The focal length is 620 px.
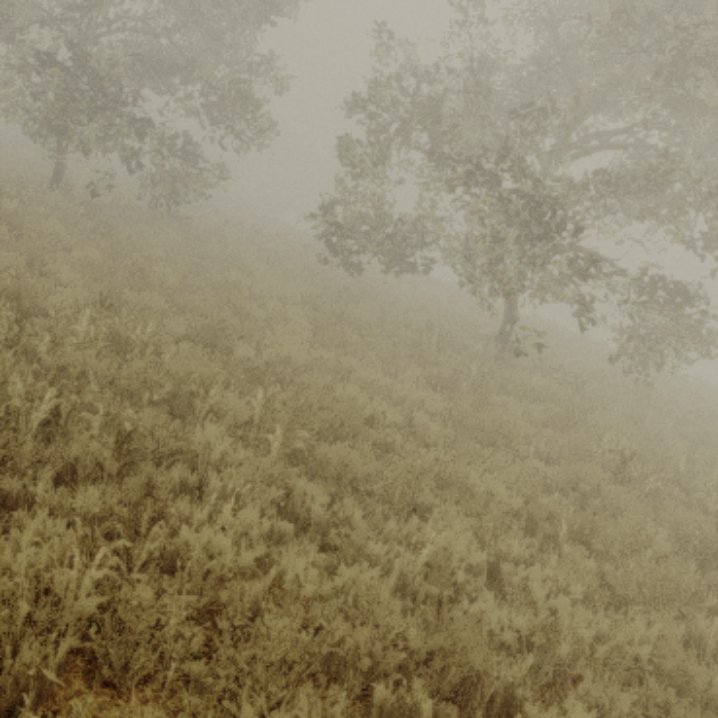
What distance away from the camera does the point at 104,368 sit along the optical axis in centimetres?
629

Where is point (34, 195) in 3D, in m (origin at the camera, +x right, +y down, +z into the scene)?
(-8.58, -4.35, 15.89)

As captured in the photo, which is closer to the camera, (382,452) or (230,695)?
(230,695)

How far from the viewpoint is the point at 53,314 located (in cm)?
800

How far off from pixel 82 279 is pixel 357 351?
4.80 meters

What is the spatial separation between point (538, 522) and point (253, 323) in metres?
5.46

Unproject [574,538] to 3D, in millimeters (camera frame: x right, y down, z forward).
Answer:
(2217, 1779, 6773)

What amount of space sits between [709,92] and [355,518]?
9.40 meters

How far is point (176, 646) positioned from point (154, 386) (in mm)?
3198

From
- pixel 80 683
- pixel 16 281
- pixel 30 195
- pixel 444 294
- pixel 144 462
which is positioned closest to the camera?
pixel 80 683

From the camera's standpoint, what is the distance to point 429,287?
2518 centimetres

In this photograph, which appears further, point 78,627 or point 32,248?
point 32,248

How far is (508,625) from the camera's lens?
501 cm

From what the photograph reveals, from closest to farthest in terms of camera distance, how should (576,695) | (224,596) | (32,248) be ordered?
1. (224,596)
2. (576,695)
3. (32,248)

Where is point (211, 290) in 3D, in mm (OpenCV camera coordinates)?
(-2980, -1426, 12438)

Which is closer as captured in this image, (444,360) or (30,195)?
(444,360)

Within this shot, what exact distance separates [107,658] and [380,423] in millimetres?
4908

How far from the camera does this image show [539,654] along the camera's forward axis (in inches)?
188

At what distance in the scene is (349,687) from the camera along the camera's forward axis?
13.2 ft

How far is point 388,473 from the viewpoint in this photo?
6.30m

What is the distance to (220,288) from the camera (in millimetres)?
12146

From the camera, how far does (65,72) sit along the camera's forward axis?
14.2 m
